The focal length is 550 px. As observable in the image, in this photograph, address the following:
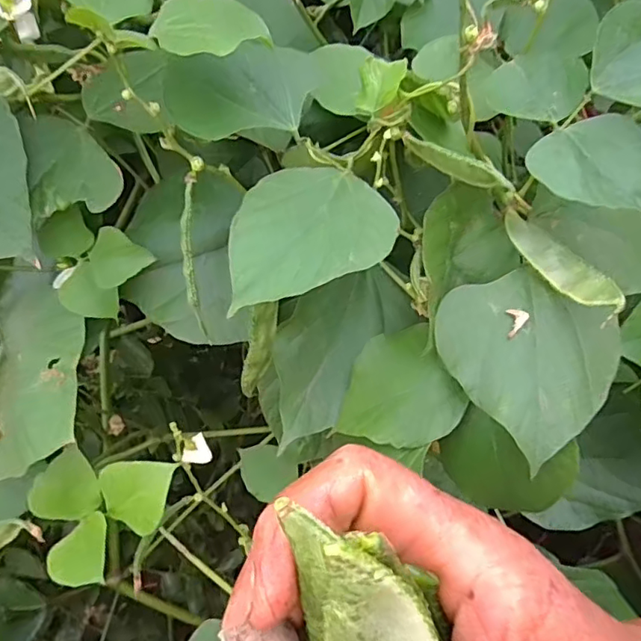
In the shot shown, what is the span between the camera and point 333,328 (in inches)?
11.02

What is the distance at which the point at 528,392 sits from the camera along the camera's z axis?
8.87 inches

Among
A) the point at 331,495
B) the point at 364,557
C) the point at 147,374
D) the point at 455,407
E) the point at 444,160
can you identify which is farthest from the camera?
the point at 147,374

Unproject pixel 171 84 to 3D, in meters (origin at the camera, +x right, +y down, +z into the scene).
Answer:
(-0.058, -0.093, 0.217)

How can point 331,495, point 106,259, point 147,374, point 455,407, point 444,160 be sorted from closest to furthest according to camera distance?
point 331,495 < point 444,160 < point 455,407 < point 106,259 < point 147,374

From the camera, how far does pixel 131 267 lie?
0.870 feet

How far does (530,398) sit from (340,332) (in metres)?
0.10

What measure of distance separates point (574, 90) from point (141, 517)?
0.27m

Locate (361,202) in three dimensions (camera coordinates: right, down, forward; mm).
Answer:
(16, -46, 215)

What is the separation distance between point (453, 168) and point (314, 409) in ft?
0.41

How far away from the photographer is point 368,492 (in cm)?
13.5

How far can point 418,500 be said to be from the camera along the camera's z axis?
137 mm

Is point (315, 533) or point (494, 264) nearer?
point (315, 533)

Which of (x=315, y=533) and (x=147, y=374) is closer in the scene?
(x=315, y=533)

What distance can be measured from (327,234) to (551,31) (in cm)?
20.4

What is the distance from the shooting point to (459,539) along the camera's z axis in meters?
0.13

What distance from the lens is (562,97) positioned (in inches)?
9.15

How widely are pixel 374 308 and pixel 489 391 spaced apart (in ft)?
0.25

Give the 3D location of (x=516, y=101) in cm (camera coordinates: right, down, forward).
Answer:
(8.5, -9.5, 23.9)

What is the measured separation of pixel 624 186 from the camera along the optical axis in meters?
0.21

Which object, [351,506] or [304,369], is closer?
[351,506]

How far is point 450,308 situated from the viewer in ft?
0.80

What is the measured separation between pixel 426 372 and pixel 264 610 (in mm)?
143
